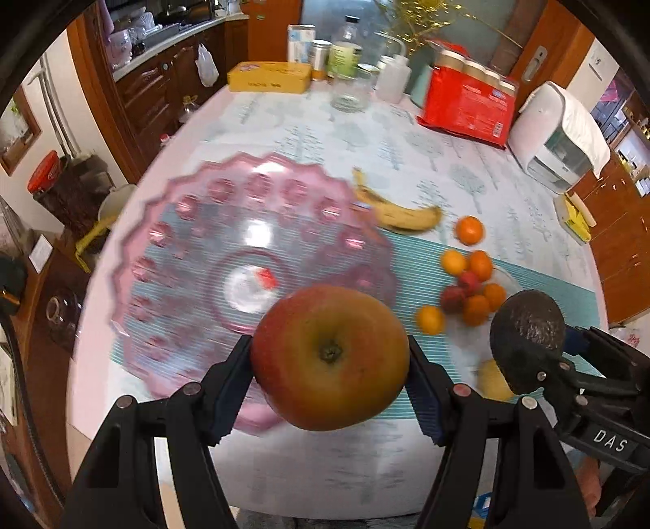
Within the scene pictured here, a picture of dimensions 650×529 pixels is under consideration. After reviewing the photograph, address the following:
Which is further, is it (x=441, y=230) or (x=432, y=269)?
(x=441, y=230)

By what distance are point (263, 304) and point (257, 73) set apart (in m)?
0.51

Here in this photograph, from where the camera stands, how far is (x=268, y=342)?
0.294 feet

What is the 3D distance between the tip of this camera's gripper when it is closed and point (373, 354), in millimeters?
49

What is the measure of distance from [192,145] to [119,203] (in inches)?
41.19

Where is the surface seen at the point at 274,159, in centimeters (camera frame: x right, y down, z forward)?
(-5.6, -13.2, 25.9)

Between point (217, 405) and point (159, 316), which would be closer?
point (217, 405)

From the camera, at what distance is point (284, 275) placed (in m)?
0.28

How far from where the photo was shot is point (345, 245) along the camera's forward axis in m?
0.26

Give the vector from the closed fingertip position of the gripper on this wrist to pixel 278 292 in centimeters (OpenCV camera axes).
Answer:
(-4.9, -1.7, 13.6)

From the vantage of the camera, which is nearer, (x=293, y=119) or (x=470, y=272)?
(x=470, y=272)

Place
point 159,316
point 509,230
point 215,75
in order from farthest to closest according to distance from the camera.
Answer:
point 215,75 > point 509,230 > point 159,316

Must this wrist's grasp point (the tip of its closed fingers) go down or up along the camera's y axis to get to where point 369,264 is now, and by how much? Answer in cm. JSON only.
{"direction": "up", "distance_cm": 4.5}

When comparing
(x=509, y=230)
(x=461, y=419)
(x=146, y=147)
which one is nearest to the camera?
(x=461, y=419)

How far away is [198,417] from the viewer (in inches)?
2.53

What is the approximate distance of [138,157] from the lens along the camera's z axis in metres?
0.88

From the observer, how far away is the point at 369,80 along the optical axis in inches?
14.97

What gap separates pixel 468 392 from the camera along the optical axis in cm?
7.0

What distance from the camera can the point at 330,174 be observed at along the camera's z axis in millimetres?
350

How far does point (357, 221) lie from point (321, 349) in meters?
0.18

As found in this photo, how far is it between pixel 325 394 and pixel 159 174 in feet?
1.34

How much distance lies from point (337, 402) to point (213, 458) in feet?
0.70

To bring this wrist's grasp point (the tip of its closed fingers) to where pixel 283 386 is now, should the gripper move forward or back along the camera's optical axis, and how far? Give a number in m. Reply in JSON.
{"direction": "back", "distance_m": 0.048}

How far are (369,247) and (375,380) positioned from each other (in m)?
0.17

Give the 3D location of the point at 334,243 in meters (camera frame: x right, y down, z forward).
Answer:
(0.011, -0.034, 0.265)

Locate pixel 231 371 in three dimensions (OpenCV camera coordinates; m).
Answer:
(-0.035, 0.037, 0.087)

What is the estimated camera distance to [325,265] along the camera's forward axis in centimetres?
26.6
